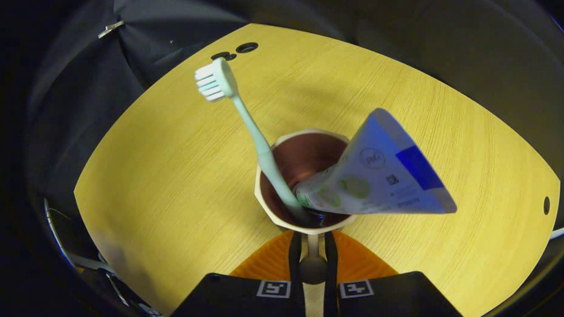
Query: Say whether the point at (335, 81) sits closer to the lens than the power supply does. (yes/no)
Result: This image doesn't seem to have a power supply in it.
